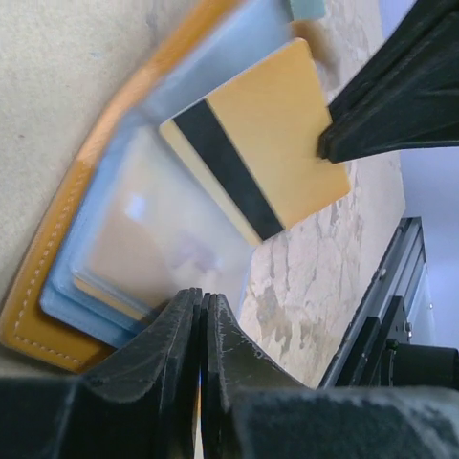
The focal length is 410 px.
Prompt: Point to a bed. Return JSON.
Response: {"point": null}

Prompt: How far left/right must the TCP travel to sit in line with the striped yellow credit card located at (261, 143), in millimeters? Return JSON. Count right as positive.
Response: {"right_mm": 22}

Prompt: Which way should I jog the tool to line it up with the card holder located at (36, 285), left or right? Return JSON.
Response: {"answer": "left"}

